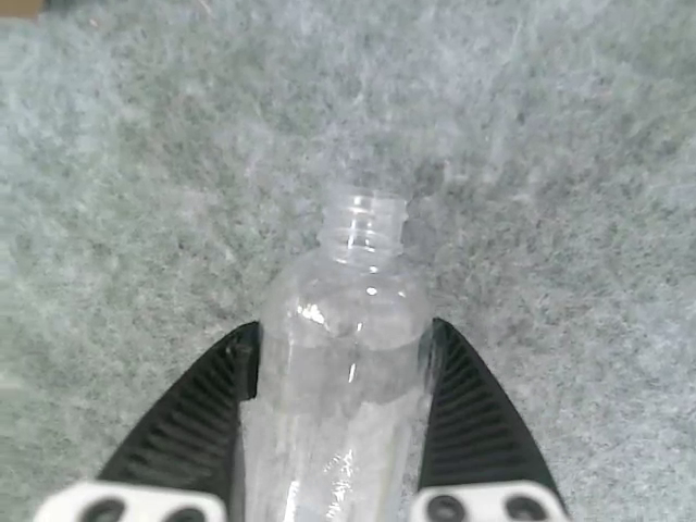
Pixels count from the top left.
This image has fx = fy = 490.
[request] Is point 636,352 nearer than 70 mm to the camera or not? Write 1 for yes and 0 for no.
[reply] 0
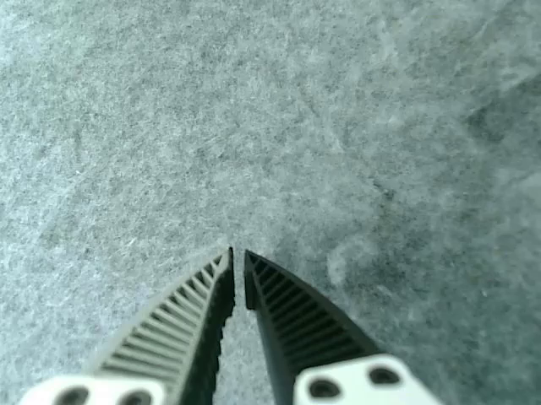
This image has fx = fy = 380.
[request] Is point 153,281 nearer than 300 mm to the camera or not? Write 1 for yes and 0 for no.
[reply] 1
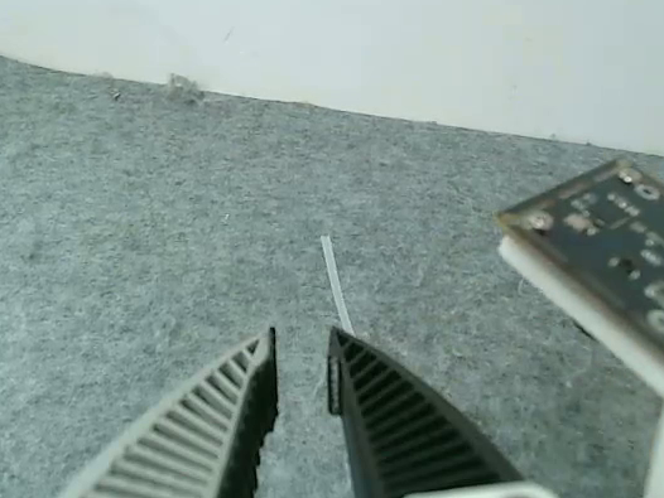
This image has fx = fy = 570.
[request] Is point 543,11 nearer than 1000 mm to the camera or not? Write 1 for yes and 0 for no.
[reply] 1
